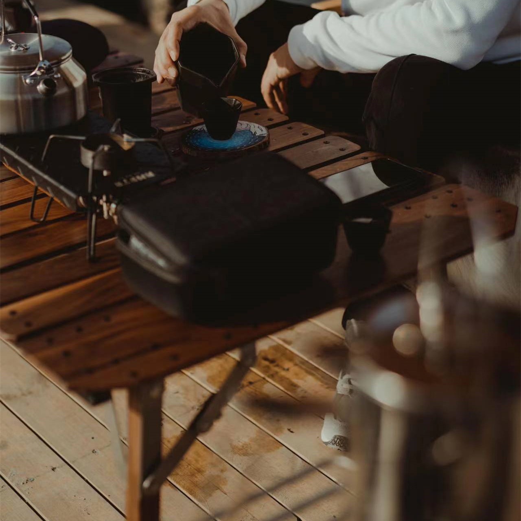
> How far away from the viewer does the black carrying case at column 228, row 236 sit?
That's 125 centimeters.
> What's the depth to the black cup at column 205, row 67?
Looks like 174 centimeters.
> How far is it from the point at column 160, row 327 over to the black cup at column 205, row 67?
58 centimeters
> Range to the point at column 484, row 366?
Maybe 110 centimeters.
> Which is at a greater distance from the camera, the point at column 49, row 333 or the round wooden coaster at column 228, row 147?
It's the round wooden coaster at column 228, row 147.
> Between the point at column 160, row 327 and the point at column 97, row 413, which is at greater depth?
That's the point at column 97, row 413.
